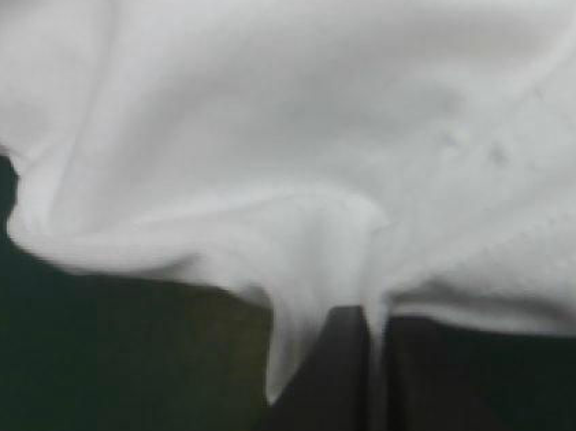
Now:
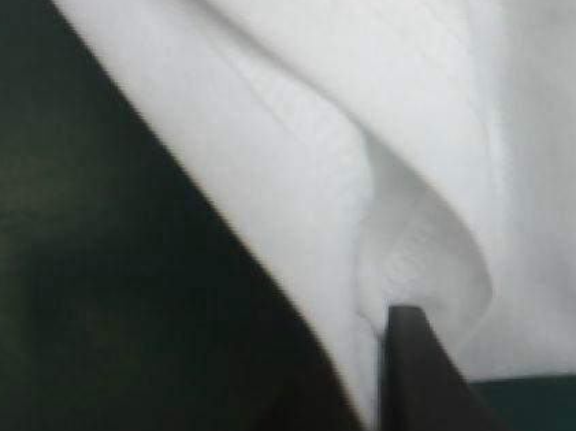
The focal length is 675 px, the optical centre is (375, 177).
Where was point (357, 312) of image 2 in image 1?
moved
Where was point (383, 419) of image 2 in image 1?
on the gripper
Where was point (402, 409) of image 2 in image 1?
on the gripper
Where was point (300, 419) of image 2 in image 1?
on the gripper
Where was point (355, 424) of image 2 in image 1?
on the gripper
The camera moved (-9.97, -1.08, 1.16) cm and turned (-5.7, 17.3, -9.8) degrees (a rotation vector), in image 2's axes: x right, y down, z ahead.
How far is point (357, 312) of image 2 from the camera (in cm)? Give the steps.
Same point in image 1: it moved, so can't triangulate
Depth ~ 11.1 cm
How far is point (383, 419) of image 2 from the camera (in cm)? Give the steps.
Same point in image 1: it moves with the camera, so can't triangulate
Depth ~ 10.5 cm
